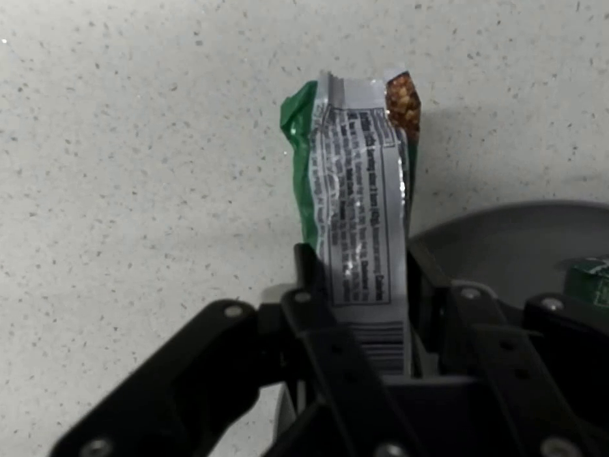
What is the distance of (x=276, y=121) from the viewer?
22.6 cm

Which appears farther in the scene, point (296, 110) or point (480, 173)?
point (480, 173)

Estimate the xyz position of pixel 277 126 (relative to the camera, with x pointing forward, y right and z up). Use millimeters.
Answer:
(227, -13, 48)

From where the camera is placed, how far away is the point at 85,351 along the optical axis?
0.813 ft

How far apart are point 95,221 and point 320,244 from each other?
0.432ft

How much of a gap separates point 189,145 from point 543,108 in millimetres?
169

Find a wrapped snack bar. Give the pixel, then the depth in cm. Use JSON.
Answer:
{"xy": [357, 182], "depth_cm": 15.5}

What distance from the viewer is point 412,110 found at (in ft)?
0.550

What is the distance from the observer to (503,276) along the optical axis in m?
0.254

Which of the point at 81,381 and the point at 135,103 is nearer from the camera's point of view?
the point at 135,103

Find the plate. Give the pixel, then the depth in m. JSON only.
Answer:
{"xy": [522, 235], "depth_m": 0.249}

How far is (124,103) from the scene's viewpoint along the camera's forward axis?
21.8 centimetres

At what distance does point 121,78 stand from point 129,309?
11.5cm

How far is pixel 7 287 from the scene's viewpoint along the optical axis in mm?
236

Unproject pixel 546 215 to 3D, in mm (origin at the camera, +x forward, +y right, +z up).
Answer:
(248, 120, 7)

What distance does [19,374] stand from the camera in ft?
0.813

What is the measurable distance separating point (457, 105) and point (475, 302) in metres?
0.132

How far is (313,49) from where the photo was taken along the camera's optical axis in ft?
0.721
